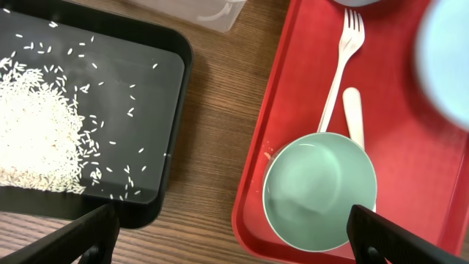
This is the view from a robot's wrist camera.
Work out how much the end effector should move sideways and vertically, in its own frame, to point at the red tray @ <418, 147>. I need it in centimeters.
The alignment correction needed for the red tray @ <418, 147> in the gripper's frame is 23.4 cm to the right and 7.7 cm down.
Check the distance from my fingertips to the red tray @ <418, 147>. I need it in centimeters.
Around 31.3 cm to the red tray @ <418, 147>.
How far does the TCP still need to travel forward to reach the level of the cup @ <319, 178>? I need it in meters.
About 0.154 m, forward only.
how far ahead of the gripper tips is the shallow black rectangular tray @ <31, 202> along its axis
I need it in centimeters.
About 9.8 cm.
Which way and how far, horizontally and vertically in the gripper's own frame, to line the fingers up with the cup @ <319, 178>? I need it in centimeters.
To line the gripper up with the cup @ <319, 178> in its own frame, it should move 9.9 cm to the right and 9.7 cm down.
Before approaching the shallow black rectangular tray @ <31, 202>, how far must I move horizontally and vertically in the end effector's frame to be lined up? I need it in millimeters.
To line the gripper up with the shallow black rectangular tray @ <31, 202> in its own frame, it should move 190 mm to the left and 83 mm down.
